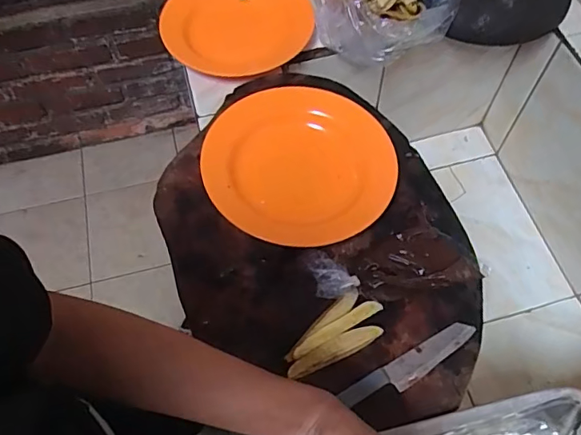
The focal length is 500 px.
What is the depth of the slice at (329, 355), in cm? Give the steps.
Edge pixels: (287, 374), (380, 327)
Actual span ≈ 9.9 cm
Apparent span = sqrt((380 - 287)^2 + (374 - 327)^2) = 104 px
Distance = focal length * actual span / apparent span = 500 * 9.9 / 104 = 47.6 cm
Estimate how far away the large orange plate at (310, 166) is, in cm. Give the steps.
Edge pixels: (199, 166), (398, 166)
Actual span ≈ 22.3 cm
Apparent span = 398 - 199 = 199 px
Distance = focal length * actual span / apparent span = 500 * 22.3 / 199 = 56.0 cm
